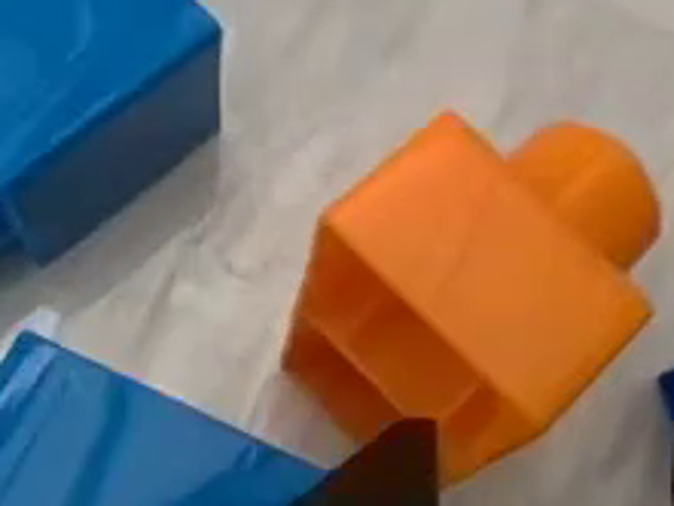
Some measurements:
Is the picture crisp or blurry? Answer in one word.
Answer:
Blurry
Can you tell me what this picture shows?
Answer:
A hollow orange toy block with a rounded stud lies on a pale streaked surface near some glossy blue pieces, with a dark tip poking in at the bottom edge.
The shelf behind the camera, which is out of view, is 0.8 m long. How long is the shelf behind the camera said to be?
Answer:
0.8 m long
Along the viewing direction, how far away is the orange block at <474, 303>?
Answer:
about 10.3 cm
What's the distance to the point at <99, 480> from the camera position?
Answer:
about 12.0 cm
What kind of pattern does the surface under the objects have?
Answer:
It is pale with soft, greyish marble-like streaks.
